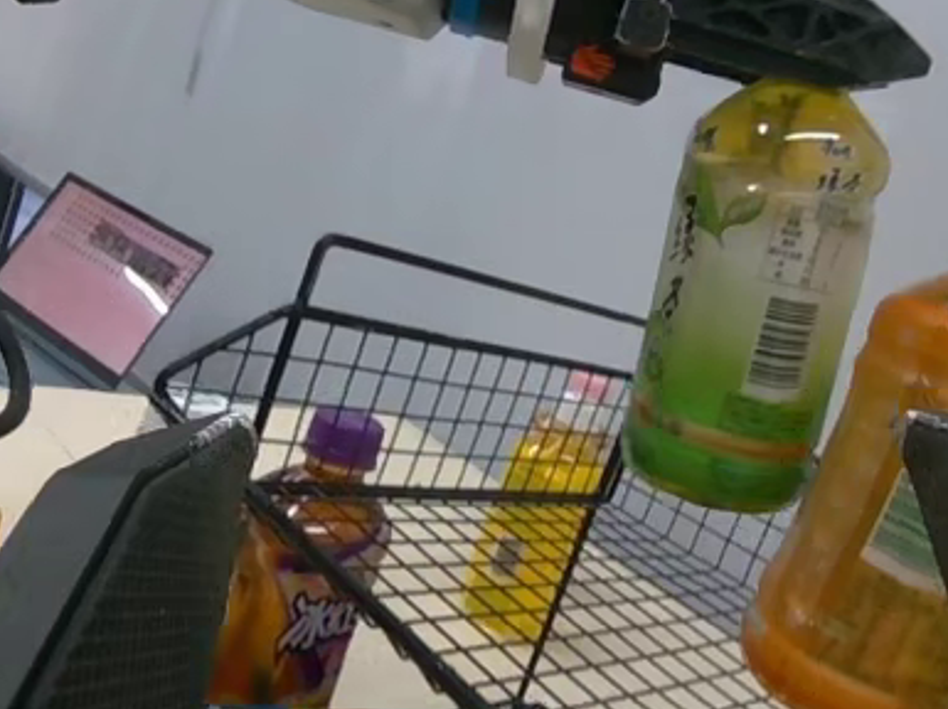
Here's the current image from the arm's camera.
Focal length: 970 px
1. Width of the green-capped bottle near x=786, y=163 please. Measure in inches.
around 2 in
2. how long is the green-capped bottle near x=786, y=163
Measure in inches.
around 5 in
